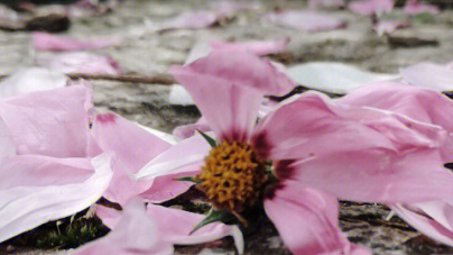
In this image, the depth of the flower center seen at (232, 176) is roughly 17 cm.
Between the flower center seen at (232, 176) and the pink flower seen at (307, 156), the distance is 1 cm.
The distance from the surface at (389, 176) to the surface at (236, 80) is 2 cm.
The distance between the lens and the surface at (211, 147) is 17 cm.
The distance between the camera and the pink flower seen at (307, 156) comes out to 17 cm.
As far as I can tell, the surface at (352, 142) is 17 cm from the camera.
